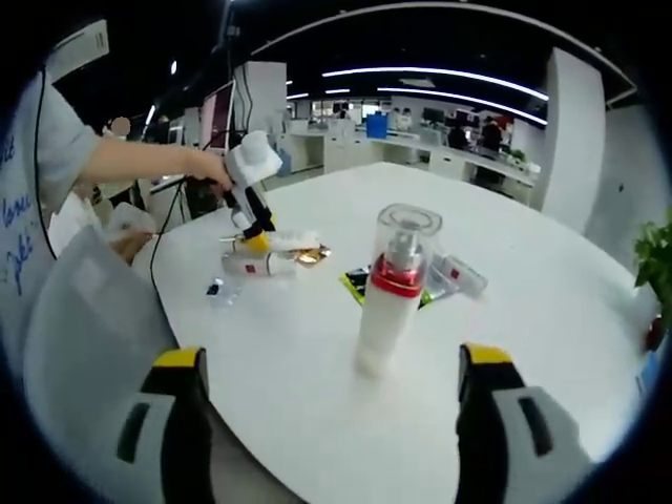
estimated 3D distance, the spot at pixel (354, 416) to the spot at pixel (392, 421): 3.6 centimetres
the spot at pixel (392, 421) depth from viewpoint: 15.4 centimetres
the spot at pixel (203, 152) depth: 29.2 centimetres
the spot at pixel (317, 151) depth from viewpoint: 383.3 centimetres
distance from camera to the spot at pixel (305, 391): 18.4 centimetres
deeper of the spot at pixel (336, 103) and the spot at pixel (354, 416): the spot at pixel (336, 103)
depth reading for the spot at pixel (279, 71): 355.8 centimetres
